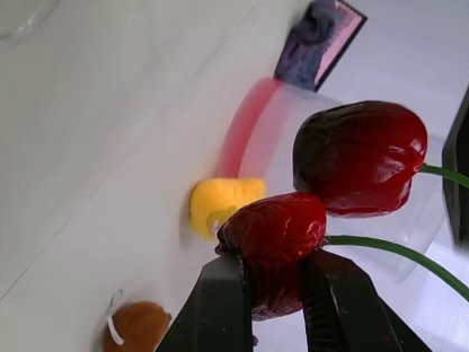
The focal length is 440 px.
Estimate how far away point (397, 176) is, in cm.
10.1
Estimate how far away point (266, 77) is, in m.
0.568
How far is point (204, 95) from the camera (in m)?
0.426
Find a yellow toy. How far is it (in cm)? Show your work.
Position in the image: (217, 198)
Edges: (192, 225), (243, 178)
Size in the image = √((243 − 192)² + (225 − 178)²) = 69 px
True size ≈ 8.4 cm
Depth = focal length × true size ÷ size in the image = 440 × 8.4 ÷ 69 = 53.6 cm
